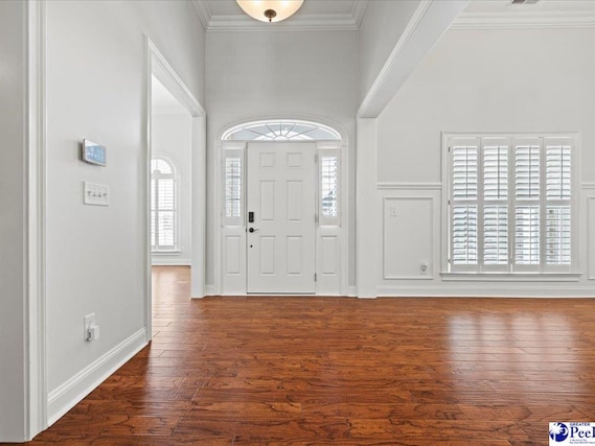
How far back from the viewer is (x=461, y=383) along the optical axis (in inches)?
85.9

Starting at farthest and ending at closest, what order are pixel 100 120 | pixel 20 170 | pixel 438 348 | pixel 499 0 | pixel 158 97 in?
pixel 158 97 > pixel 499 0 > pixel 438 348 > pixel 100 120 > pixel 20 170

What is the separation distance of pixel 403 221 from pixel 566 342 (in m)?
2.24

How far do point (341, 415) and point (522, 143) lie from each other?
4.65 m

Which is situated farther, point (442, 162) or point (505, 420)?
point (442, 162)

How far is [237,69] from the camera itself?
4726mm

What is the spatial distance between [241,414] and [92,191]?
152cm

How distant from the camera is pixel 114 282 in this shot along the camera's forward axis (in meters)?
2.31

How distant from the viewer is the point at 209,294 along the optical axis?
4.70 metres

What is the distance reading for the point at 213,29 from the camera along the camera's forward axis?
4690mm

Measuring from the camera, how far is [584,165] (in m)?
4.87

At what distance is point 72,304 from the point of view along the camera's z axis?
1856 millimetres

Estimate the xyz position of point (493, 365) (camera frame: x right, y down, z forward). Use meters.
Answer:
(1.37, 1.00, 2.50)

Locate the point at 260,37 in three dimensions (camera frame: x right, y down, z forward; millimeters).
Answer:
(-504, -2539, 4722)

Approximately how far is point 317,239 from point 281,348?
2206 millimetres

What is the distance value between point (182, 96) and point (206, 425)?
3.32m

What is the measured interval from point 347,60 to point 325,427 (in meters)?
4.42

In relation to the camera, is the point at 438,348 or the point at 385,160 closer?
the point at 438,348

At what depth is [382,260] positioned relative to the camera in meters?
4.85

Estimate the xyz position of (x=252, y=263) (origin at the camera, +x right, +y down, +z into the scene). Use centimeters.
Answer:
(-62, 56, 477)

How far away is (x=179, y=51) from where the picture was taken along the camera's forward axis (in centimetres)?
366

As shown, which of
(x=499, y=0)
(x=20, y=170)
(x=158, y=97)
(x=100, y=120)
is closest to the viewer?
(x=20, y=170)
